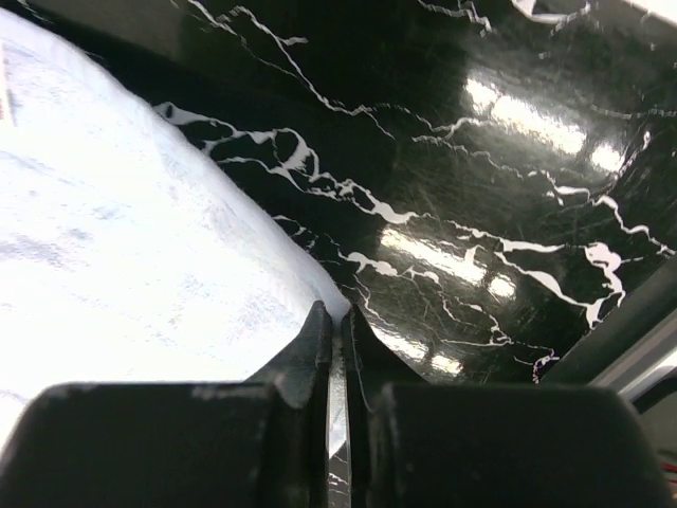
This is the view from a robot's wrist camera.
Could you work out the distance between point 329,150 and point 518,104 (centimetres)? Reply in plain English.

The distance of point 329,150 from point 518,104 is about 8.8 cm.

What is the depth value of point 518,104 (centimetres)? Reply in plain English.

Relative to the camera, point 518,104 sits at a depth of 17.8 cm.

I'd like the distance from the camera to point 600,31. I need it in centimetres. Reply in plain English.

The camera sees point 600,31 at a depth of 16.0 cm.

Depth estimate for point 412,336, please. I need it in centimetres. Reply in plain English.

The distance between the lens and point 412,336 is 25.6 cm.

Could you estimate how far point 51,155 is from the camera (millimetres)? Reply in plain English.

Measured from the camera, point 51,155 is 222 mm away.

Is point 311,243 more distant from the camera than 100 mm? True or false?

true

